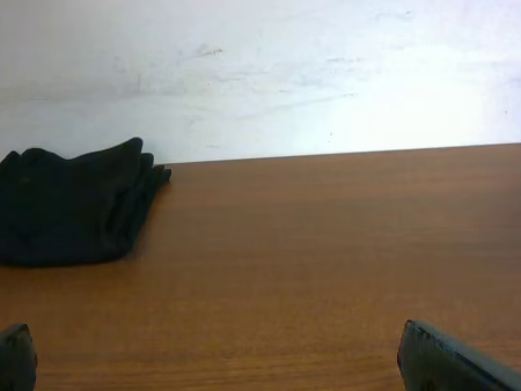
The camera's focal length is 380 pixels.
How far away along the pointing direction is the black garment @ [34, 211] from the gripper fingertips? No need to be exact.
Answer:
roughly 347 mm
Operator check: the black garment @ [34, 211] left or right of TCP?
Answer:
left
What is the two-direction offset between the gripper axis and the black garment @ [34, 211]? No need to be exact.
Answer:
left 233 mm / down 136 mm
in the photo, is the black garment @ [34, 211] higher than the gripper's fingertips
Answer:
yes
